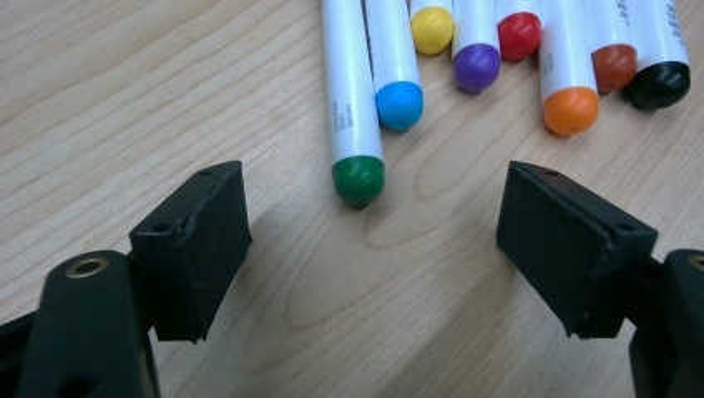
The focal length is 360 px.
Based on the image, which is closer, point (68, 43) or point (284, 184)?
point (284, 184)

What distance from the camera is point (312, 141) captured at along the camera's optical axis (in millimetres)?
116

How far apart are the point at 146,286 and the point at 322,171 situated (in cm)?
6.1

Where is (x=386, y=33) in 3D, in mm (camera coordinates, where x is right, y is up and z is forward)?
(11, 54, 117)

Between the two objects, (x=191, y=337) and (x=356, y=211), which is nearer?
(x=191, y=337)

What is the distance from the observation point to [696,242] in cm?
10.3

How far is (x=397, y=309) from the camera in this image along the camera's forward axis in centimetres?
9.5

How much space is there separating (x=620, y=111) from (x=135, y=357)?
0.15 meters

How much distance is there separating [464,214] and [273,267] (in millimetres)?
57

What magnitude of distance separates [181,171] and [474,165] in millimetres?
91

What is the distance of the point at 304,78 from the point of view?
0.13 m

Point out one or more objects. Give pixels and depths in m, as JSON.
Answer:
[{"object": "coloured marker caps", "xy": [361, 176], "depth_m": 0.096}]

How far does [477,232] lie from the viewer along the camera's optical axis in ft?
0.34

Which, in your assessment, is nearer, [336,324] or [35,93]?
[336,324]

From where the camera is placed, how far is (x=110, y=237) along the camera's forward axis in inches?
4.00

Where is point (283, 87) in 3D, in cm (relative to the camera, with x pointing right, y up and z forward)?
(-2.4, 3.9, 12.5)

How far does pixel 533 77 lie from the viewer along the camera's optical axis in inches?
5.06

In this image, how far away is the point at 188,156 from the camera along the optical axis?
11.3cm
